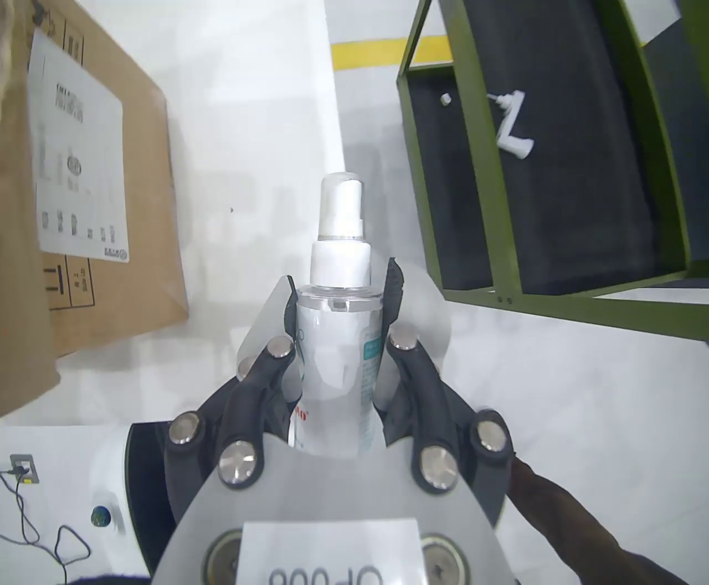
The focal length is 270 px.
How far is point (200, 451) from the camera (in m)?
0.06
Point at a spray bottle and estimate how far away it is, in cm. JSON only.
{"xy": [335, 419], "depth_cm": 11.4}
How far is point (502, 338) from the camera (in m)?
0.90
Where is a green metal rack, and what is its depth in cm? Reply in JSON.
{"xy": [496, 295], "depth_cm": 46.0}
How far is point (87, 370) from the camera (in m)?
0.27
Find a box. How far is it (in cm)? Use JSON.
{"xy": [65, 303], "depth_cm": 14.0}
